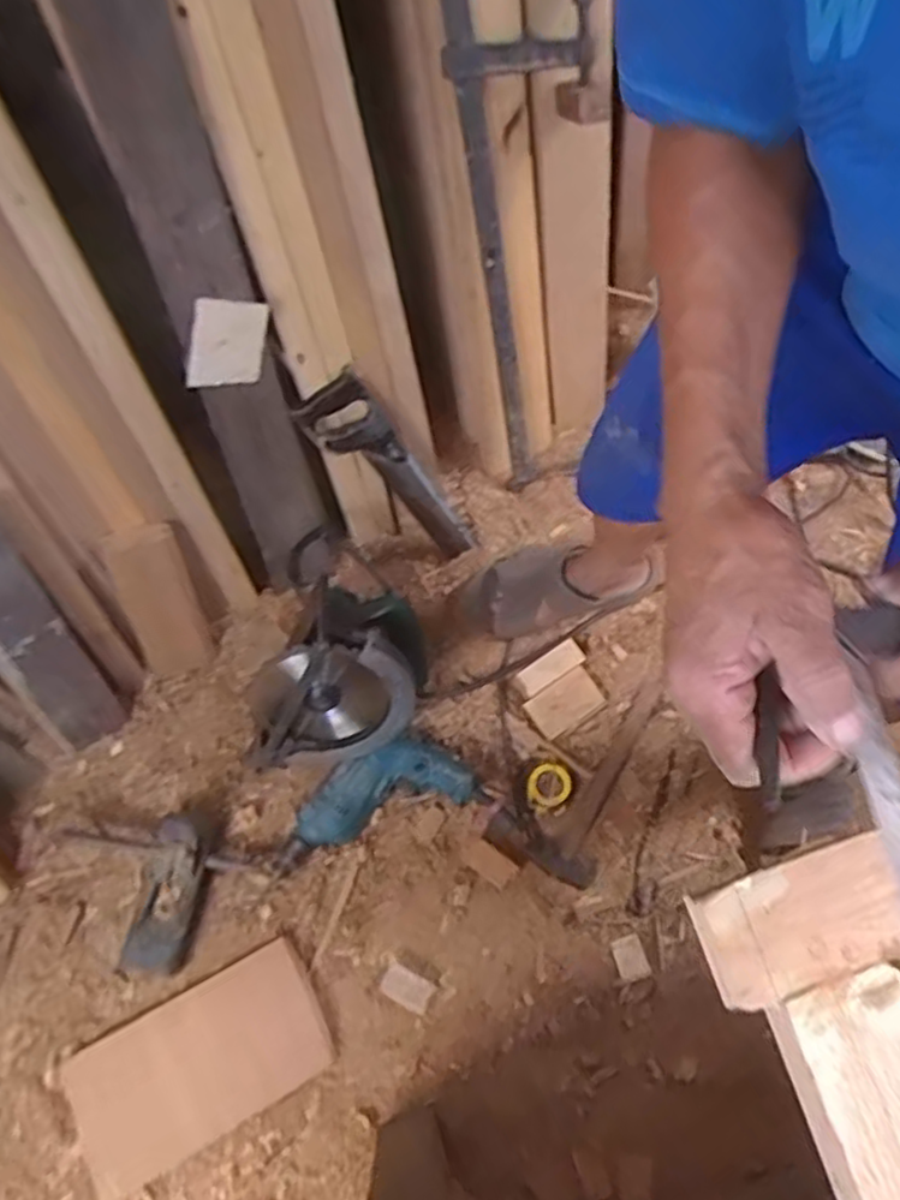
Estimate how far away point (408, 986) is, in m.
0.977
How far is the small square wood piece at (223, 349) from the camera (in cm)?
89.7
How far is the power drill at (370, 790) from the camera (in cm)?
105.6
